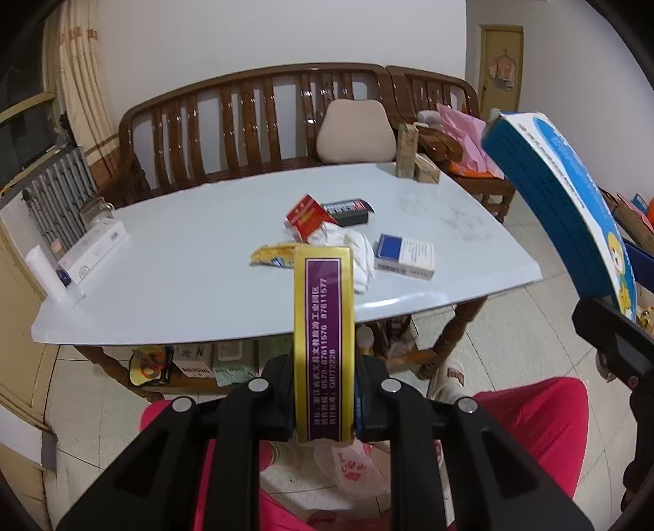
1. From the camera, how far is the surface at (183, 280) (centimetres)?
34.2 cm from the camera.
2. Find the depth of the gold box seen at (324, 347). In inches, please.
Approximately 2.9 in.
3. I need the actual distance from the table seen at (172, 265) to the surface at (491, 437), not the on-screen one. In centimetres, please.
Close to 44.5 cm.
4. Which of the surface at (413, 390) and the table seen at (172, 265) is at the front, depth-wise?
Should be the surface at (413, 390).
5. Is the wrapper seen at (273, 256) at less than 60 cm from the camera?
yes
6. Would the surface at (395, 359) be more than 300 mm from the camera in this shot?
yes
